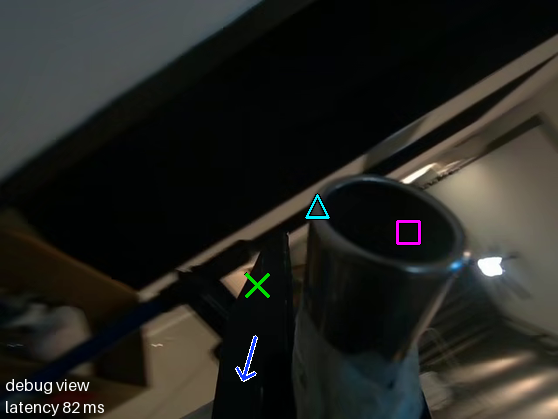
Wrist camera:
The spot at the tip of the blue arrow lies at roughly 3 inches from the camera.
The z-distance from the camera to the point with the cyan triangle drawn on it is 3 inches.
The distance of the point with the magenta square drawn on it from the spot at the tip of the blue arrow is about 2 inches.
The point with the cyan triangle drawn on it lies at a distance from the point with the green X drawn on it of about 1 inch.
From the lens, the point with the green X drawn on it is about 3 inches away.
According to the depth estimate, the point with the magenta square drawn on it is 3 inches from the camera.
